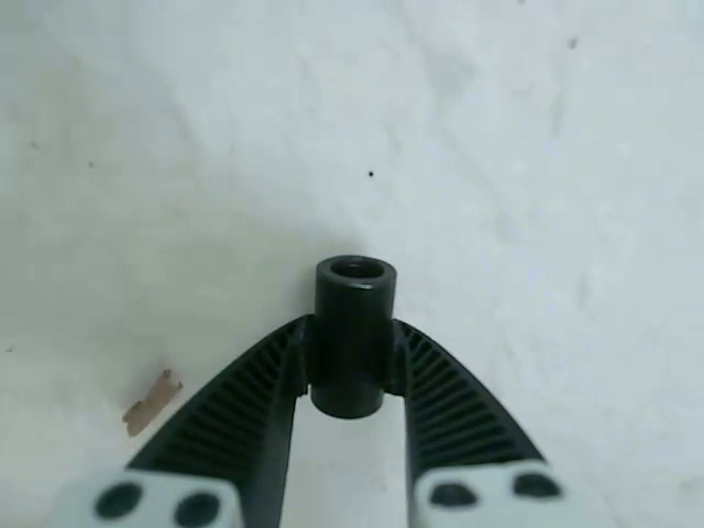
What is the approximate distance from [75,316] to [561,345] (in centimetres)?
12.7

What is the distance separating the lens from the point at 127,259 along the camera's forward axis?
123 mm

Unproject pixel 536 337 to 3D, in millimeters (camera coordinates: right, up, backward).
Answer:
(46, -19, -132)

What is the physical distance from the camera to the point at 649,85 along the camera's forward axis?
11.3cm

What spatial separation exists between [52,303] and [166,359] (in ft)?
0.102

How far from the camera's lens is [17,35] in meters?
0.106

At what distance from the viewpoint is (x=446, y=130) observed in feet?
0.377

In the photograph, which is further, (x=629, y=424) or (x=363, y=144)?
(x=629, y=424)

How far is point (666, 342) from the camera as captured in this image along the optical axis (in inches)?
5.28

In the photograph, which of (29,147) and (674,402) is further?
(674,402)

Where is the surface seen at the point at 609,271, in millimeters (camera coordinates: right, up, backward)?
(62, -2, -127)

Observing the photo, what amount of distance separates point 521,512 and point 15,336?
128 mm

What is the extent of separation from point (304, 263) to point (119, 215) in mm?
45

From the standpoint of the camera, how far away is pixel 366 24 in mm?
108

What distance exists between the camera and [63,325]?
12.8 cm

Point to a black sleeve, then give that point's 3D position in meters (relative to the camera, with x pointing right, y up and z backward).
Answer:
(352, 319), at (-0.003, -0.012, -0.112)

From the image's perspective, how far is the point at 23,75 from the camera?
0.358 feet

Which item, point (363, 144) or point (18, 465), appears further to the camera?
point (18, 465)
